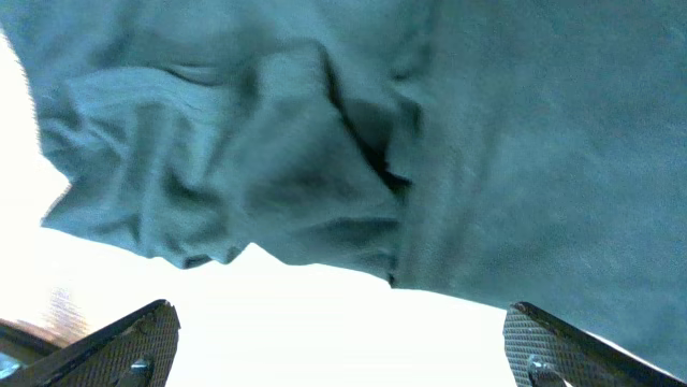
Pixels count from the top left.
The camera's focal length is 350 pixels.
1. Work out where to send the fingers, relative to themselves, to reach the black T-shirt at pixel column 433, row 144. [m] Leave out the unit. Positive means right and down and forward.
(0.05, -0.02, 0.10)
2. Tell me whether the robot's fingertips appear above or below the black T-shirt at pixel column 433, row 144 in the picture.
below
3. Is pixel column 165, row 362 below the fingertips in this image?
yes
